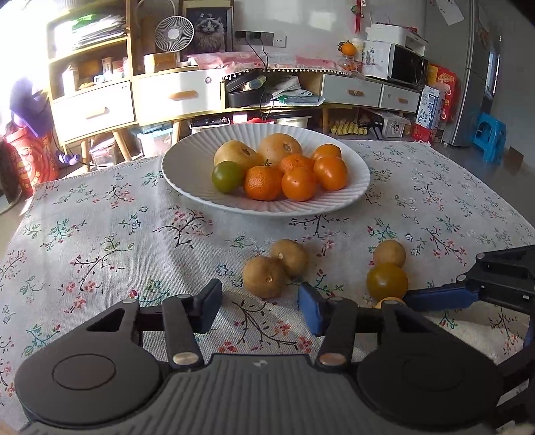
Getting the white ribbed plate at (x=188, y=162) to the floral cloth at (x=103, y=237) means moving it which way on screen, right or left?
left
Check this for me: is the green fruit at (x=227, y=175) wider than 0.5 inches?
yes
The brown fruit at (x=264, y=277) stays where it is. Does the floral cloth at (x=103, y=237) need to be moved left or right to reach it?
right
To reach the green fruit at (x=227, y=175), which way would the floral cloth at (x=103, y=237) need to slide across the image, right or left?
right
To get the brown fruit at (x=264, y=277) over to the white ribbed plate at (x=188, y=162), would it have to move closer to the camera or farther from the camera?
farther
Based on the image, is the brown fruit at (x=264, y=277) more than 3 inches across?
no
